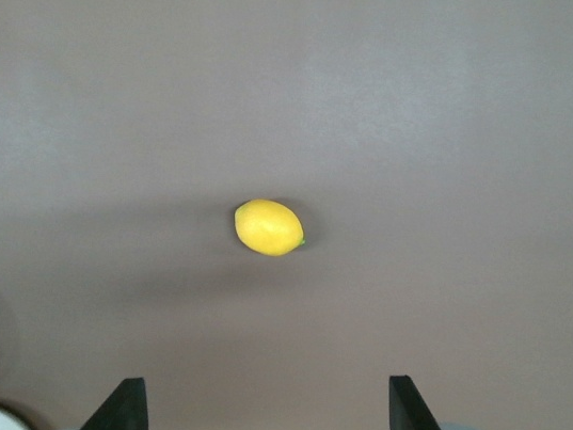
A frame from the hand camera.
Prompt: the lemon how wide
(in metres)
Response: about 0.076 meters

